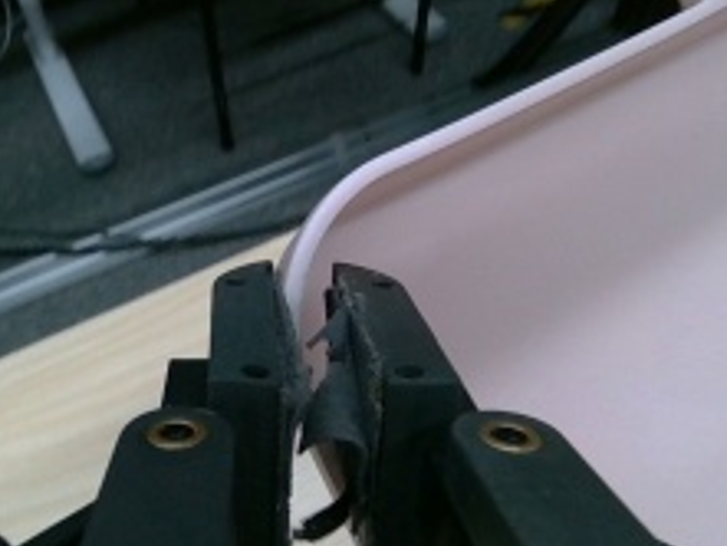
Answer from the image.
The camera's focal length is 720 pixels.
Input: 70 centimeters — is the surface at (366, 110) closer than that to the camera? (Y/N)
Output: N
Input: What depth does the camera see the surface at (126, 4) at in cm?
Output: 167
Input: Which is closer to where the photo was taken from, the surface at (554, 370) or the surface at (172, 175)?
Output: surface at (554, 370)
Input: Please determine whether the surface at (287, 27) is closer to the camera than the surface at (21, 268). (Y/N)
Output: N
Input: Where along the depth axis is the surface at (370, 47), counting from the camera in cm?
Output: 156
